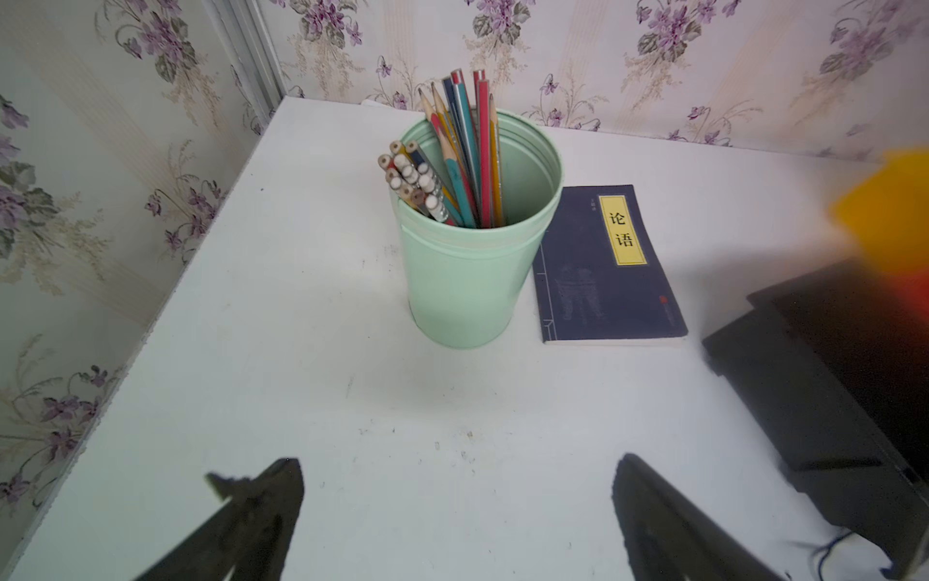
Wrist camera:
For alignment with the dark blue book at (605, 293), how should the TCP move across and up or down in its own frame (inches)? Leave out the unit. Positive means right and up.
(5.7, -2.5)
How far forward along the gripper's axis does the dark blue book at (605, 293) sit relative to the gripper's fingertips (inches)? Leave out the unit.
8.7
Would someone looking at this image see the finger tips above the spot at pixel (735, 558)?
yes
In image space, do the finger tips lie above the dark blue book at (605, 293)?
no
